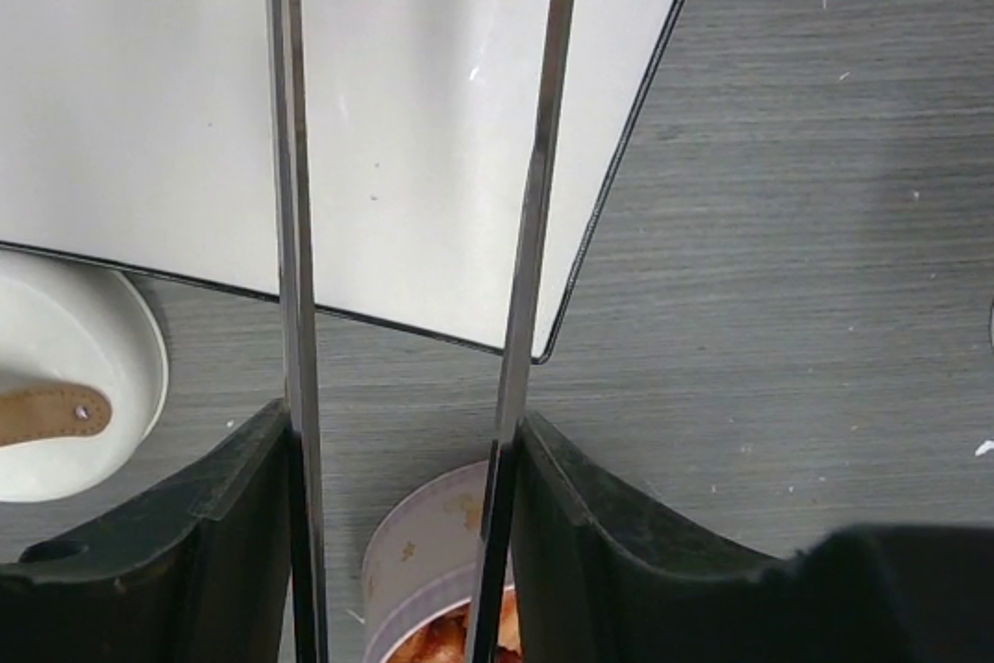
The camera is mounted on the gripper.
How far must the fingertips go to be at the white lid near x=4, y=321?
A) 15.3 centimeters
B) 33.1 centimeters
A)
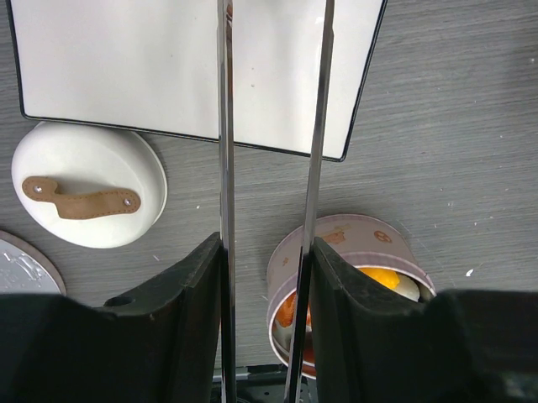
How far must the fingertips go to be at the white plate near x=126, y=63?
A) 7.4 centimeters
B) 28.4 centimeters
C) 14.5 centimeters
C)
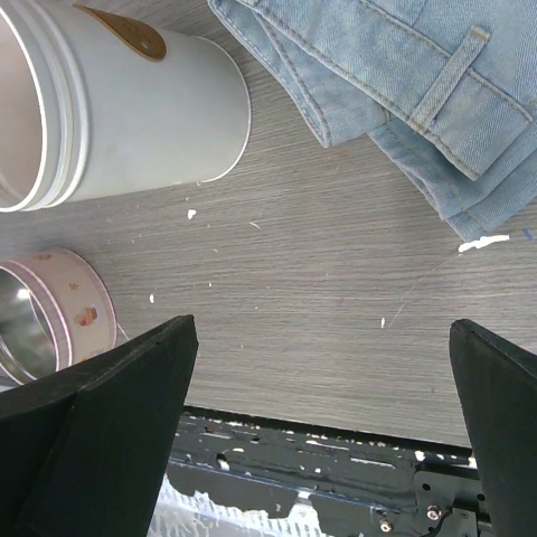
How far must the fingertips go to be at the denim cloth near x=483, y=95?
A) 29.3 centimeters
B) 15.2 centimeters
B)
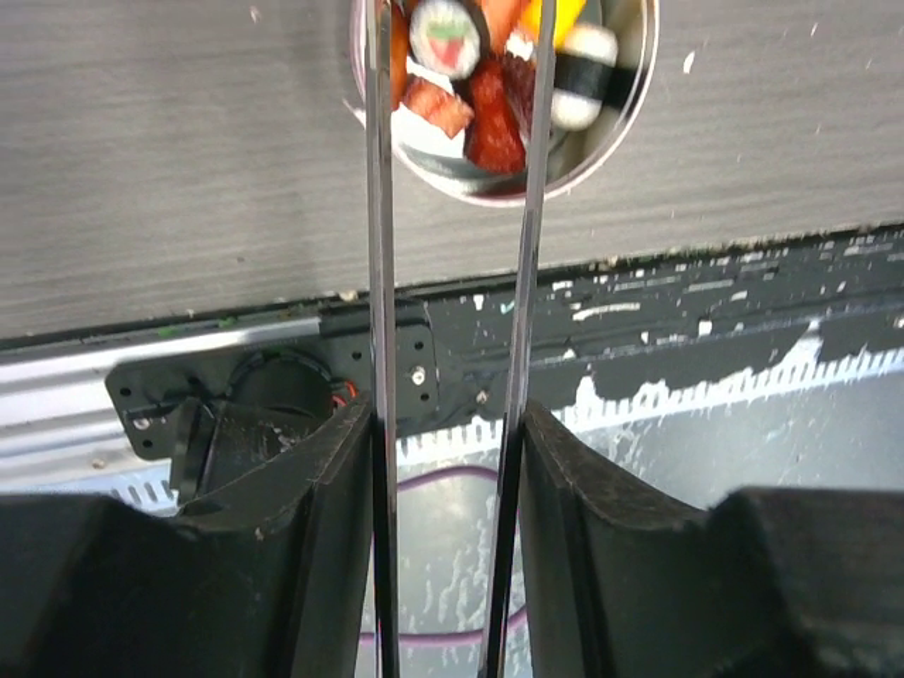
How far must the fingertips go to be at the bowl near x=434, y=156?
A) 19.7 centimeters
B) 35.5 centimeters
A)
